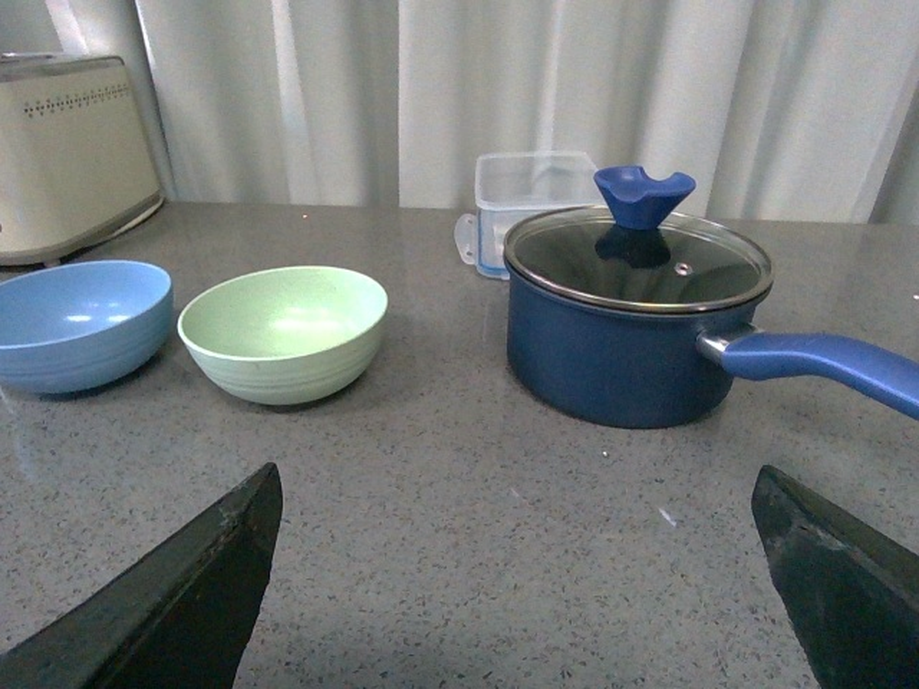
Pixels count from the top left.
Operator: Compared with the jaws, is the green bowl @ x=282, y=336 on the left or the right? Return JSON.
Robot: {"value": "left"}
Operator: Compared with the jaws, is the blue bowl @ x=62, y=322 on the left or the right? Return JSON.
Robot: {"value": "left"}
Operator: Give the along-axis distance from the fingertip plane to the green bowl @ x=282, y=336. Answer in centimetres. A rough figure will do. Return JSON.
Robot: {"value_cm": 30}
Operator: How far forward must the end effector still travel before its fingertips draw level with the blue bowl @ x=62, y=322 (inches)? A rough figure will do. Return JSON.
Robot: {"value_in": 12}
